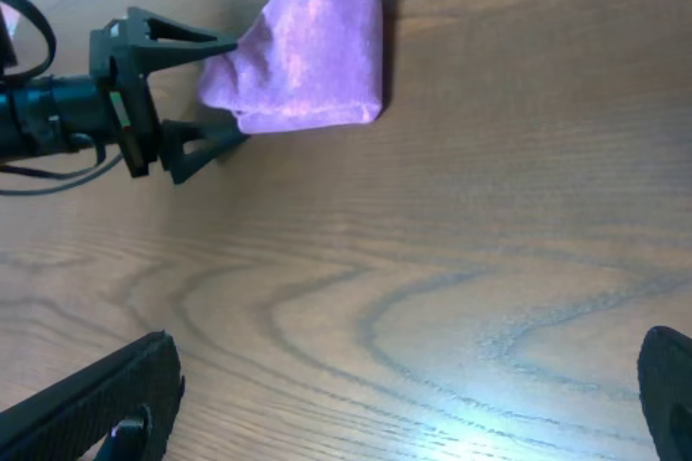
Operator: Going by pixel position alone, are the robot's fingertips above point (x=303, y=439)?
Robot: Yes.
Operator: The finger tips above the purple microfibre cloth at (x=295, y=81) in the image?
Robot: No.
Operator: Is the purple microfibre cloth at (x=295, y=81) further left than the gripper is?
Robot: Yes.
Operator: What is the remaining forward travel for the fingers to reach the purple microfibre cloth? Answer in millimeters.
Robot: ~297mm.
